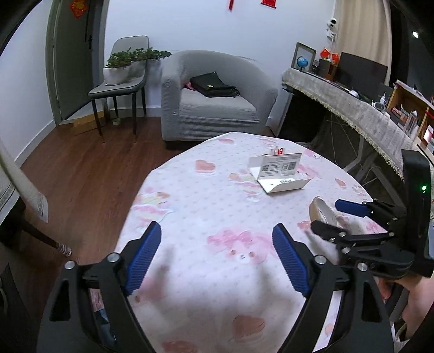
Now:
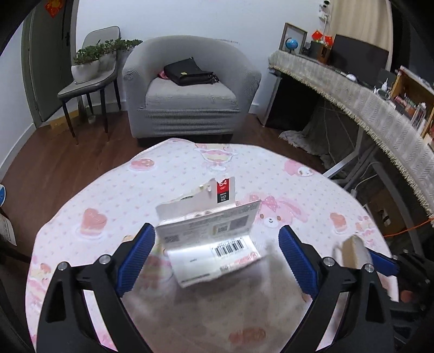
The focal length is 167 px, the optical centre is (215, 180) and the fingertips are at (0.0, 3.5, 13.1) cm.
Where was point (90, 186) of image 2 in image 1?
[193, 149]
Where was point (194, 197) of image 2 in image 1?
[267, 155]
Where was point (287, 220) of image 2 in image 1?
[311, 175]
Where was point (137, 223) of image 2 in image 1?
[236, 167]
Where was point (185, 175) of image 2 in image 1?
[254, 149]
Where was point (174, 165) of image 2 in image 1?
[246, 143]
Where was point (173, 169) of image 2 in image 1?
[246, 145]
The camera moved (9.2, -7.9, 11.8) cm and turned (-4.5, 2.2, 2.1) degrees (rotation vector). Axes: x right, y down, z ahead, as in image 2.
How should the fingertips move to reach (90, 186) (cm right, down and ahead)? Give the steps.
Match in image 1: (193, 149)
Lens distortion: too large to triangulate
Estimated depth ≈ 14.9 cm
Right of the camera ≈ -14.0 cm
Down from the camera ≈ 0.7 cm
From the fingertips = (right, down, depth) − fingertips = (-14.0, 0.7, 14.9) − (0.0, 3.5, 13.1) = (-14.0, -2.8, 1.8) cm
Between the fingers? no
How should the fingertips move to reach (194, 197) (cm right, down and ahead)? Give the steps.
Match in image 1: (267, 155)
Lens distortion: small
Corrected for the turn = (267, 155) rotated by (4.5, -2.2, -2.1) degrees = (260, 140)
Parallax in x = 260 − 194 = 66 px
Pixels from centre = 260 − 215 = 45 px
Depth = (focal length × move right − pixels from centre × move ahead) / parallax = (167 × 9.2 − 45 × 11.8) / 66 = (1536.4 − 531) / 66 = 1005.4 / 66 = 15.2 cm
Right of the camera = (x − centre x) × depth / focal length = (194 − 215) × 15.2 / 167 = -1.9 cm
Down from the camera = (y − centre y) × depth / focal length = (197 − 180) × 15.2 / 167 = 1.5 cm
From the fingertips = (right, down, depth) − fingertips = (-1.9, 1.5, 15.2) − (0.0, 3.5, 13.1) = (-1.9, -2.0, 2.1) cm
Between the fingers? no
